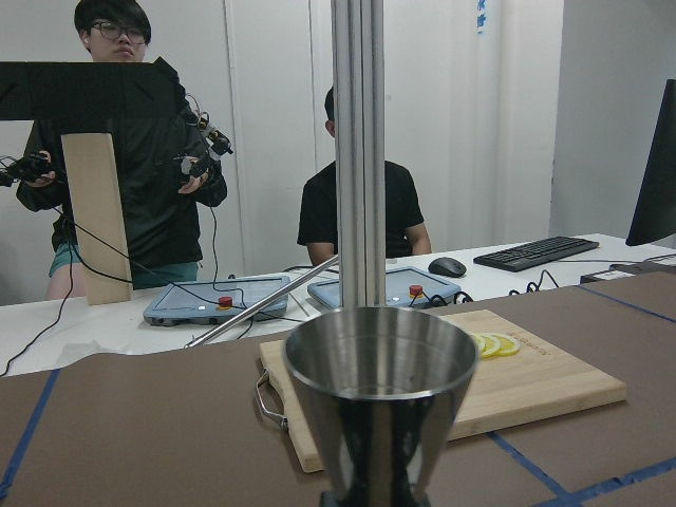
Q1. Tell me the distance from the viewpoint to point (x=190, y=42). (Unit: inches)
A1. 90.8 in

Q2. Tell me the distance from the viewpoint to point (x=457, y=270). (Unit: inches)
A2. 50.7 in

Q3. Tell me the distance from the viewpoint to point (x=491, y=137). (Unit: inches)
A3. 106.0 in

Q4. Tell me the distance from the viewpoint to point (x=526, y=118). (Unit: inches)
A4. 98.8 in

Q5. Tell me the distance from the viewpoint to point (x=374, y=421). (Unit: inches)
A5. 4.1 in

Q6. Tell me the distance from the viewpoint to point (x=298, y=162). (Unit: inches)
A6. 102.3 in

